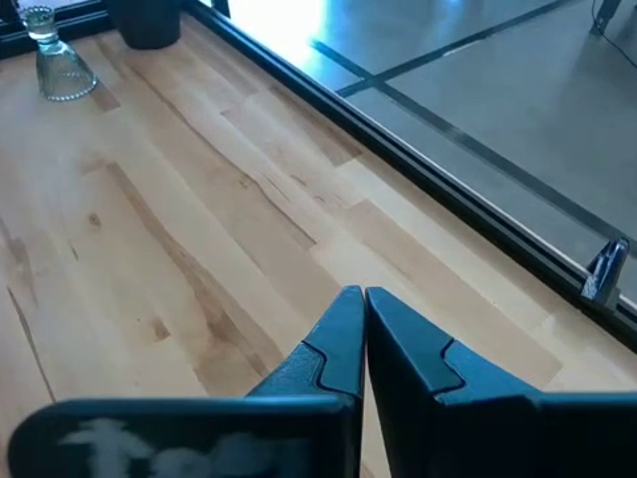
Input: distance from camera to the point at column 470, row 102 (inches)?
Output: Roughly 79.7 in.
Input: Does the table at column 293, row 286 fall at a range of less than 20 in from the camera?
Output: Yes.
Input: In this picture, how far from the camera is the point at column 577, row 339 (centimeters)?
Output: Roughly 33.4 cm.
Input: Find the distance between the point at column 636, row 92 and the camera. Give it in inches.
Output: Roughly 81.4 in.
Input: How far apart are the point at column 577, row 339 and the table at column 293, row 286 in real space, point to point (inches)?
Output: Roughly 9.2 in.
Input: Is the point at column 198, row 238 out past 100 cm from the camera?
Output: No.
